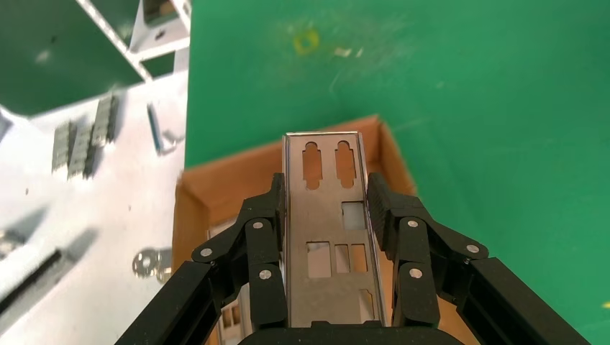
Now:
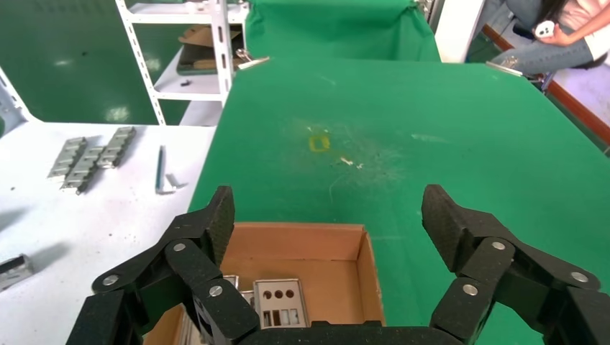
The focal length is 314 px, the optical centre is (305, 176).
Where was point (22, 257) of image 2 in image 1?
[58, 252]
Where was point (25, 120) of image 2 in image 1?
[11, 123]
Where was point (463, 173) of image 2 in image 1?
[488, 21]
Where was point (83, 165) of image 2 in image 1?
[79, 150]
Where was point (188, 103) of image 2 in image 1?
[173, 54]
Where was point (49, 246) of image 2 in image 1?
[79, 234]
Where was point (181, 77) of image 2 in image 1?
[153, 30]
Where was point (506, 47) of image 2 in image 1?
out of view
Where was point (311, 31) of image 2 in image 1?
out of view
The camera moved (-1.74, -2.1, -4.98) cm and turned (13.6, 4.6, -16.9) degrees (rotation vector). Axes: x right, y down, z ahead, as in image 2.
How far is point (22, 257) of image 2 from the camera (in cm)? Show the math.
Same point in image 1: (58, 252)
Lens distortion: small
Without the rotation = (58, 252) rotated by (-13.6, -4.6, 16.9) degrees = (-29, 252)
Shift in x = -29 − 22 = -51 px
Pixels from centre = -29 − 305 = -334 px
Depth = (focal length × move right − pixels from centre × move ahead) / shift = (314 × (-1.74) − (-334) × (-4.98)) / (-51) = (-546.36 − 1663.32) / (-51) = -2209.68 / (-51) = 43.3 cm
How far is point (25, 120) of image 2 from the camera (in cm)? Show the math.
Same point in image 1: (11, 123)
Lens distortion: small
Without the rotation = (11, 123) rotated by (-13.6, -4.6, 16.9) degrees = (-6, 106)
Shift in x = -6 − 25 = -31 px
Pixels from centre = -6 − 305 = -311 px
Depth = (focal length × move right − pixels from centre × move ahead) / shift = (314 × (-1.74) − (-311) × (-4.98)) / (-31) = (-546.36 − 1548.78) / (-31) = -2095.14 / (-31) = 67.6 cm
